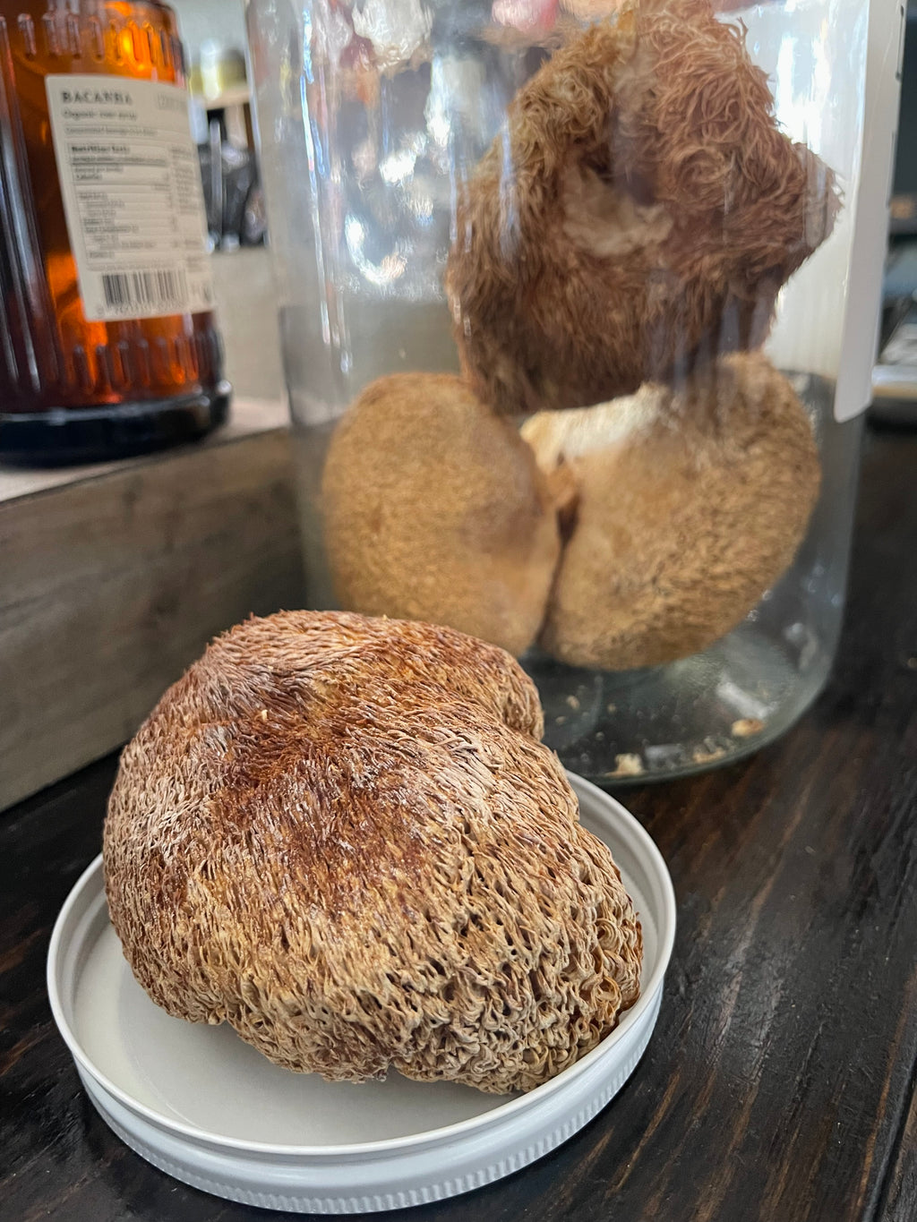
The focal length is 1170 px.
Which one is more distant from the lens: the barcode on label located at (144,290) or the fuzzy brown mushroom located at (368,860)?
The barcode on label sits farther back.
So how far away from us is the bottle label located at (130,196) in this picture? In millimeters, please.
I'd estimate 346 mm.
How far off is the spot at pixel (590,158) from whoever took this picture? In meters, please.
About 0.30 m.
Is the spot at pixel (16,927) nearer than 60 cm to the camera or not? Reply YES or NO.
YES
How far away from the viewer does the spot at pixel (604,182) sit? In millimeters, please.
305 mm, roughly.
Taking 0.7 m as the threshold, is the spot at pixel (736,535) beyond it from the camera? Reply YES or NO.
NO
